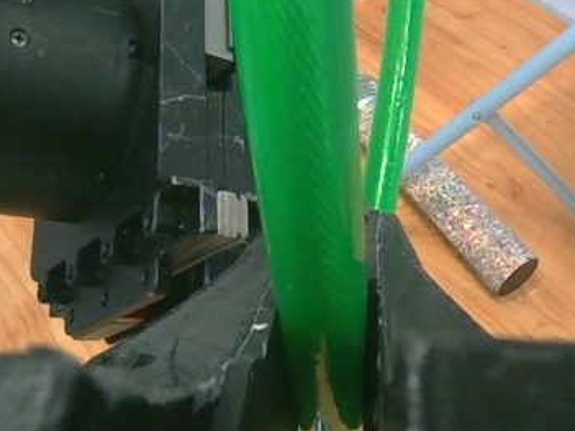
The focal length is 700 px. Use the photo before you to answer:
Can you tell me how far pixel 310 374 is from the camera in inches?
3.89

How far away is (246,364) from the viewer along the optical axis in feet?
0.254

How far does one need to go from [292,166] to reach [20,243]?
0.490 meters

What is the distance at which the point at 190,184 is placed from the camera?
5.21 inches

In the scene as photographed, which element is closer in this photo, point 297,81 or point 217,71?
point 297,81

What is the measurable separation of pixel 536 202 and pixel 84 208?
0.476 metres

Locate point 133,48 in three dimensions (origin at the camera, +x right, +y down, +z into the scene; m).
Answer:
(-0.032, -0.035, 0.148)

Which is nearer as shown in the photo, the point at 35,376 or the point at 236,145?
the point at 35,376

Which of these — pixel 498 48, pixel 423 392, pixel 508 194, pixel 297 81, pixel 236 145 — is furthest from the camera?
pixel 498 48

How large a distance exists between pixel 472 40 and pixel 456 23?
0.030 m

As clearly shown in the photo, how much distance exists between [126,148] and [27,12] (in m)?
0.032

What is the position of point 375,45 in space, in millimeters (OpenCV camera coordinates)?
(90, -171, 689)

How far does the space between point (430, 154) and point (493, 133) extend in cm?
18.2

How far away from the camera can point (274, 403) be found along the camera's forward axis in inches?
3.80

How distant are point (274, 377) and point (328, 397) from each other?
0.41 inches

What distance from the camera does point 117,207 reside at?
0.149 metres

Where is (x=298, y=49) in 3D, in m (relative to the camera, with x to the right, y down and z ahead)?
(0.001, -0.017, 0.072)

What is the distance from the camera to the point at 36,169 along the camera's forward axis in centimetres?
14.3

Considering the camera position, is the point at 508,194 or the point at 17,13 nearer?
the point at 17,13

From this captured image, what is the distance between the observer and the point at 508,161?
1.937 feet

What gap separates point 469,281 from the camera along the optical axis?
51.2 centimetres

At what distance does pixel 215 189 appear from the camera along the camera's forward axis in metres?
0.135

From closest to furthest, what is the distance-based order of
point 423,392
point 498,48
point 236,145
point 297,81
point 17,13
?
1. point 423,392
2. point 297,81
3. point 17,13
4. point 236,145
5. point 498,48
